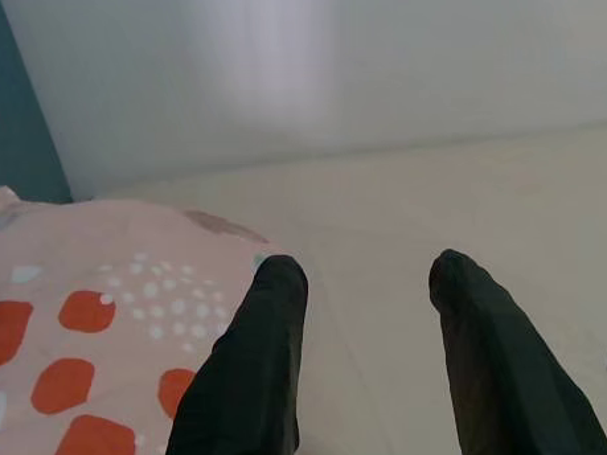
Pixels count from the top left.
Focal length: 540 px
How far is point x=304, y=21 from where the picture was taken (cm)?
85.9
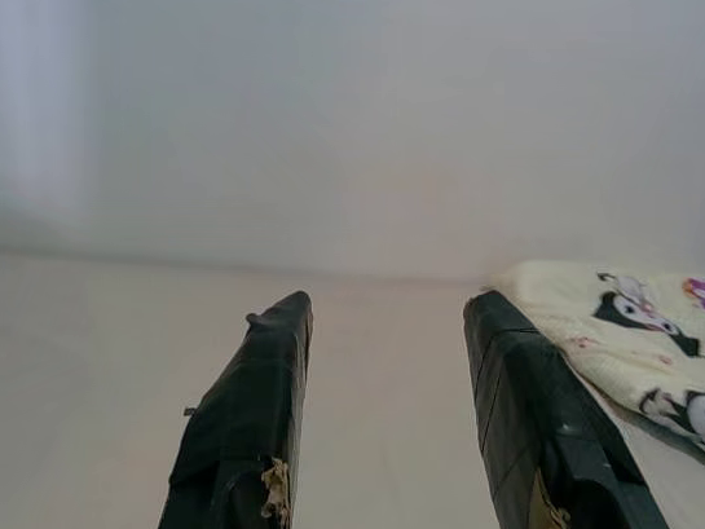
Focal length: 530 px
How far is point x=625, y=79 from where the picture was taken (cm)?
94.1
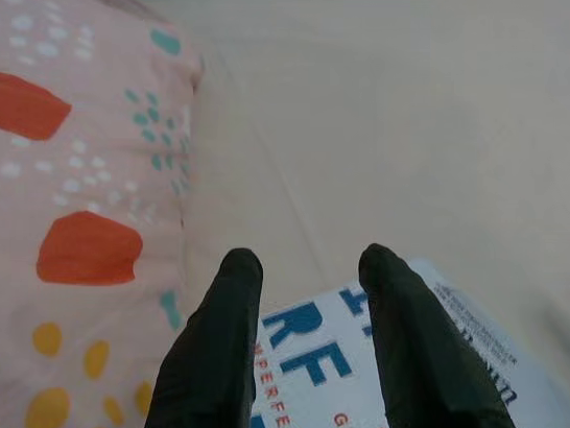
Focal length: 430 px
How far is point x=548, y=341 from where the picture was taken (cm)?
27.7
